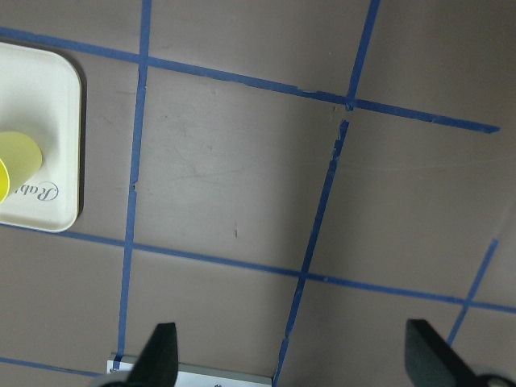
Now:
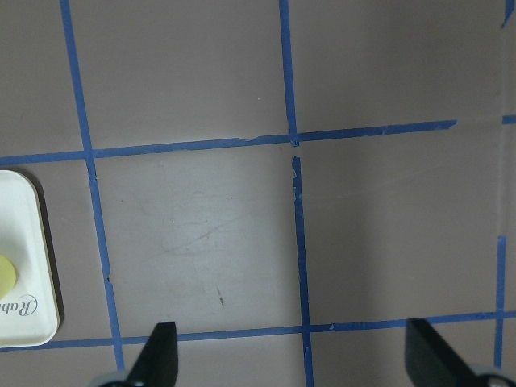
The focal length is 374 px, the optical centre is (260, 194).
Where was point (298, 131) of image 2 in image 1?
[356, 96]
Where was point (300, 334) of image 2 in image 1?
[296, 278]
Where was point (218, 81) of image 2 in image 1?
[296, 22]
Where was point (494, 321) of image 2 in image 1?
[461, 306]
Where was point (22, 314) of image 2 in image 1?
[40, 199]
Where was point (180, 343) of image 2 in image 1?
[186, 260]
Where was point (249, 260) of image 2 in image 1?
[271, 204]
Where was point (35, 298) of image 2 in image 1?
[56, 187]
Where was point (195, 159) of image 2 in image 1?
[249, 95]
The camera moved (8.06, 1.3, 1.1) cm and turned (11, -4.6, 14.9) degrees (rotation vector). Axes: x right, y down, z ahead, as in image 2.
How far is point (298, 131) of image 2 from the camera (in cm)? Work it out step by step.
In image 1: (356, 96)
Lens distortion: small
With the camera's turn undone = (356, 96) rotated by (-11, 4.6, -14.9) degrees = (365, 143)
Parallax in x = 365 - 298 = 67 px
Pixels from centre = 365 - 260 = 105 px
Depth = (focal length · move right - pixels from centre · move ahead) / parallax = (374 · 8.06 - 105 · 1.1) / 67 = (3014.44 - 115.5) / 67 = 2898.94 / 67 = 43.3 cm
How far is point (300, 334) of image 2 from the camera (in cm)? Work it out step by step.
In image 1: (296, 278)
Lens distortion: small
With the camera's turn undone = (296, 278) rotated by (-11, 4.6, -14.9) degrees = (361, 341)
Parallax in x = 361 - 300 = 61 px
Pixels from centre = 361 - 260 = 101 px
Depth = (focal length · move right - pixels from centre · move ahead) / parallax = (374 · 8.06 - 101 · 1.1) / 61 = (3014.44 - 111.1) / 61 = 2903.34 / 61 = 47.6 cm
